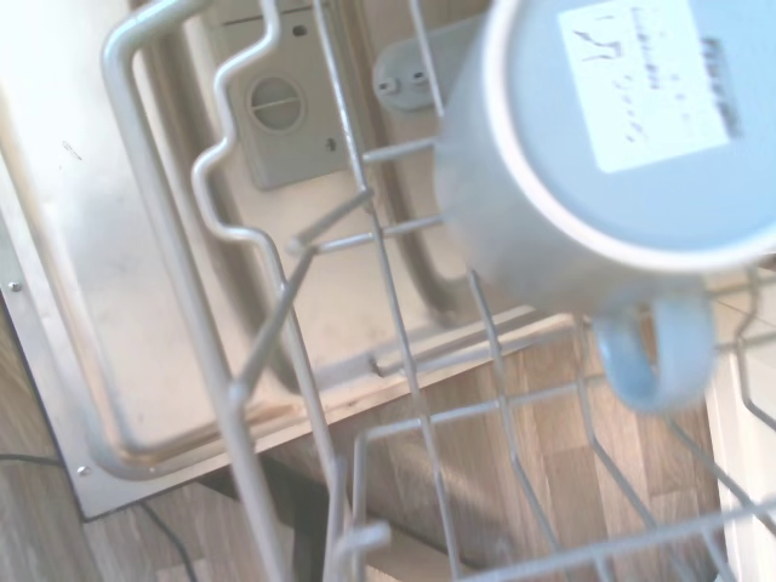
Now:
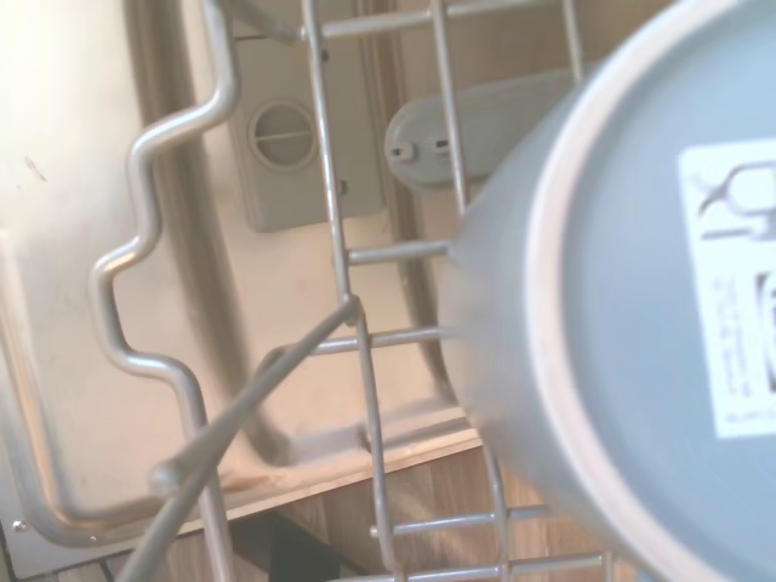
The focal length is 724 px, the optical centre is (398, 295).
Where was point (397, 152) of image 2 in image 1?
[383, 86]
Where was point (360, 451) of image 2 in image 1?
[372, 376]
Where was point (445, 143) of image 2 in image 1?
[420, 74]
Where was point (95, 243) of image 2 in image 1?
[128, 210]
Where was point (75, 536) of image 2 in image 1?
[137, 469]
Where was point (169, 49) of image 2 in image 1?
[171, 37]
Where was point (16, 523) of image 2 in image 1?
[80, 468]
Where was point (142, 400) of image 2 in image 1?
[182, 343]
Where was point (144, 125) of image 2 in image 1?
[158, 105]
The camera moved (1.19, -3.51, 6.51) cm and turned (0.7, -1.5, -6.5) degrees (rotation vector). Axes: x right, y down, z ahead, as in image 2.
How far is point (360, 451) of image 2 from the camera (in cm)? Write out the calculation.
Same point in image 1: (372, 376)
Lens distortion: small
With the camera's turn undone = (372, 376) rotated by (-0.7, 1.5, 6.5) degrees = (381, 382)
Parallax in y = 382 - 451 = -69 px
Pixels from centre = 382 - 295 = 87 px
Depth = (focal length · move down - pixels from centre · move ahead) / parallax = (724 · (-3.51) - 87 · 6.51) / (-69) = (-2541.24 - 566.37) / (-69) = -3107.61 / (-69) = 45.0 cm
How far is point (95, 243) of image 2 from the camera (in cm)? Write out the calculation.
Same point in image 1: (128, 210)
Lens distortion: small
With the camera's turn undone = (128, 210) rotated by (-0.7, 1.5, 6.5) degrees = (160, 191)
Parallax in x = 160 - 95 = 65 px
Pixels from centre = 160 - 398 = -238 px
Depth = (focal length · move right - pixels from centre · move ahead) / parallax = (724 · 1.19 - (-238) · 6.51) / 65 = (861.56 - (-1549.38)) / 65 = 2410.94 / 65 = 37.1 cm
